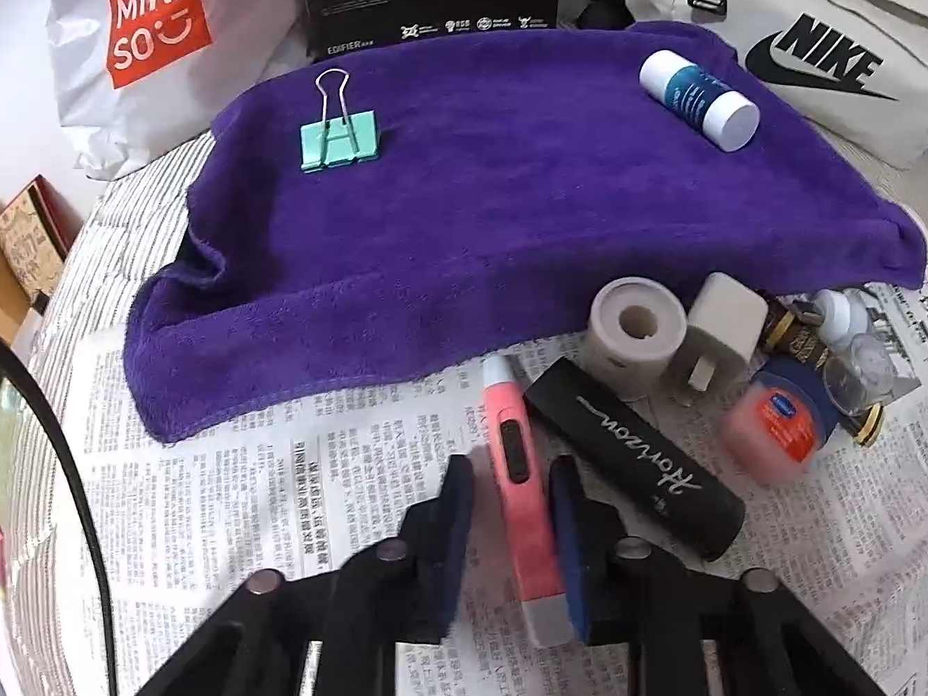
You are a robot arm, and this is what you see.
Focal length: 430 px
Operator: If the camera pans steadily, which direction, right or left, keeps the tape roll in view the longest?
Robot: right
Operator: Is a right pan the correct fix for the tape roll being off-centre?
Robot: yes
